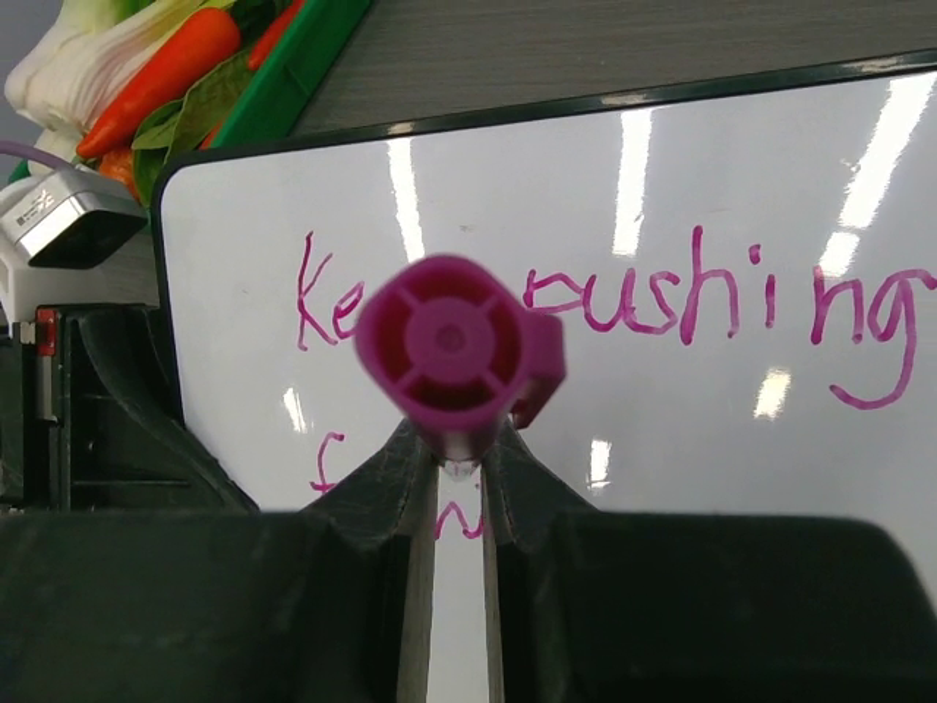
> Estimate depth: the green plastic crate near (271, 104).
The green plastic crate near (271, 104) sits about 49.6cm away.
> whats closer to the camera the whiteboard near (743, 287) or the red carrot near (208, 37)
Closer: the whiteboard
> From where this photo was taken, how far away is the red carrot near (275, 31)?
About 51.0cm.
